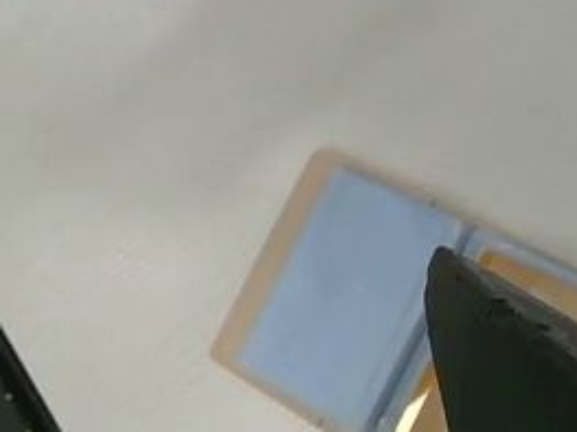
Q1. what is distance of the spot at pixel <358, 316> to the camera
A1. 36 cm.

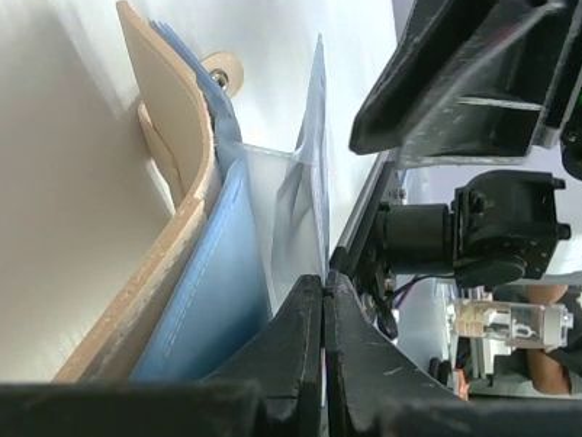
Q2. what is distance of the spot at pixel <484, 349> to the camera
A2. 142 cm.

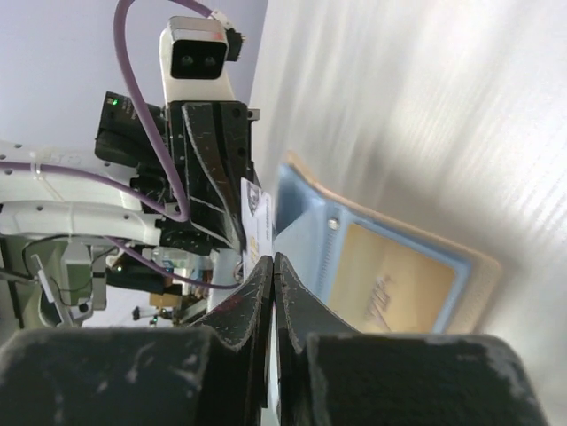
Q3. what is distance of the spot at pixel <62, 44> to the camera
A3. 63 cm.

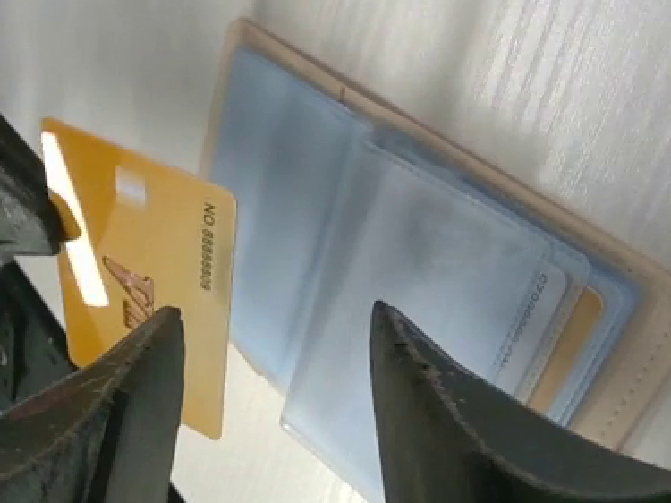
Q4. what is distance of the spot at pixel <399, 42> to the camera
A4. 18 cm.

